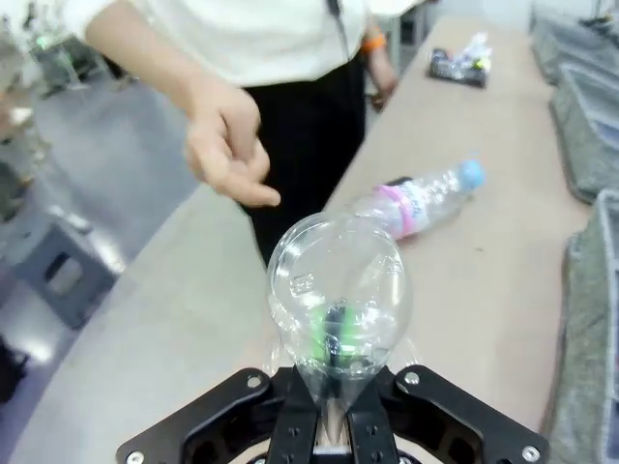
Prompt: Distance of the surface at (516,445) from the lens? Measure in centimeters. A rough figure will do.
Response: 7

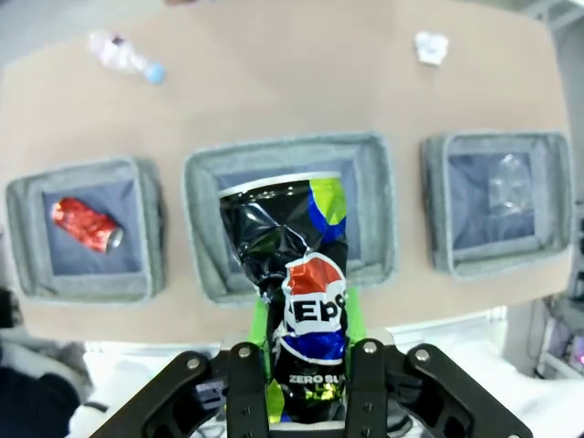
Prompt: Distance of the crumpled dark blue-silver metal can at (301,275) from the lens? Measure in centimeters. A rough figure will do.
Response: 12

